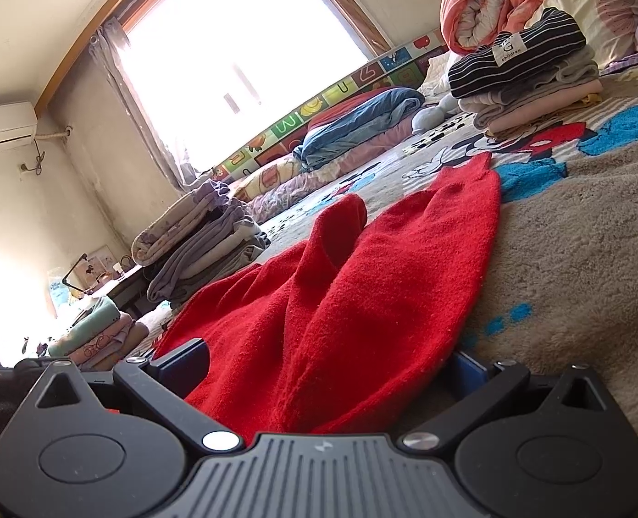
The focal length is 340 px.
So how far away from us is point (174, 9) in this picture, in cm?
167.2 cm
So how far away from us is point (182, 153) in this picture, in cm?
186.3 cm
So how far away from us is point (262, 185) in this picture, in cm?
153.8 cm
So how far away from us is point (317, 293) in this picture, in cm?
22.0 cm
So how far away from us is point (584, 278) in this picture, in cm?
10.5 cm
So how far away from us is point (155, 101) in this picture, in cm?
181.8 cm
